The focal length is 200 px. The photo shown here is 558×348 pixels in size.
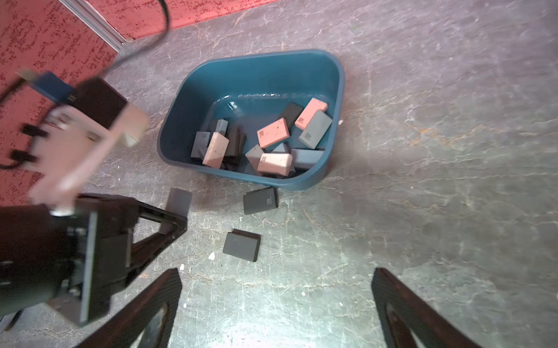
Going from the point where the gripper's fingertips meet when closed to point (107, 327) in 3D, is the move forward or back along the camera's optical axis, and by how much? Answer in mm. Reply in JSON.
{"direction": "back", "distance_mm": 32}

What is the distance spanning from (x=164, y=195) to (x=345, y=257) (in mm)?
291

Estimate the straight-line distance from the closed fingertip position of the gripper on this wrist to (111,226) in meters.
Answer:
0.105

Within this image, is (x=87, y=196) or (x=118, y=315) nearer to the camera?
(x=118, y=315)

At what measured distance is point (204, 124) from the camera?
341 mm

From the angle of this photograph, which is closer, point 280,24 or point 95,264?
point 95,264

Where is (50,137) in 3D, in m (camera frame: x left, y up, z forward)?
(0.150, 0.020, 0.130)

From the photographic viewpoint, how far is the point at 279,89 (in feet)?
0.997

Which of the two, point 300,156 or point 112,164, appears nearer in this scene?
point 300,156

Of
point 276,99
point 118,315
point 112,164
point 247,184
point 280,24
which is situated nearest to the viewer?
point 118,315

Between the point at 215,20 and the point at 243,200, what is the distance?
1.417 feet

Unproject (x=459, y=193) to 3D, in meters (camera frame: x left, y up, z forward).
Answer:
(-0.185, -0.021, 0.196)

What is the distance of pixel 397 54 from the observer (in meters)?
0.272

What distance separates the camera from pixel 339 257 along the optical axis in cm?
21.2

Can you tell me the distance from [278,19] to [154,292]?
17.80 inches

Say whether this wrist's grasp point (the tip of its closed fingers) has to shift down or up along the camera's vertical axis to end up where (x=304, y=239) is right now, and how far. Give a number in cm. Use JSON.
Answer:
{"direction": "down", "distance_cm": 2.4}

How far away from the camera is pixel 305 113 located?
0.275 m

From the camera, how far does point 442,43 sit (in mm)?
255

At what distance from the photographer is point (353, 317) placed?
190 mm

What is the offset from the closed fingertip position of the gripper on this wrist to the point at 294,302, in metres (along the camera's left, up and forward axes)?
(-0.020, -0.083, 0.116)

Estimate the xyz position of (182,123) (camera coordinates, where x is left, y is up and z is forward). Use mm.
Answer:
(147, 69, 308)

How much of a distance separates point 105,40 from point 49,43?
139mm

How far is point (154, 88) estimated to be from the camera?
0.451 meters

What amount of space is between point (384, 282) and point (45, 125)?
21.9 cm

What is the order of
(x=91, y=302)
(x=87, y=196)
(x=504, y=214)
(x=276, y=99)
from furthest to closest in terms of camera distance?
(x=276, y=99) > (x=504, y=214) > (x=87, y=196) > (x=91, y=302)

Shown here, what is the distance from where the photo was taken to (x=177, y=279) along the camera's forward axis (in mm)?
96

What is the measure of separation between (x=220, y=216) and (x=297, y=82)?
0.211 meters
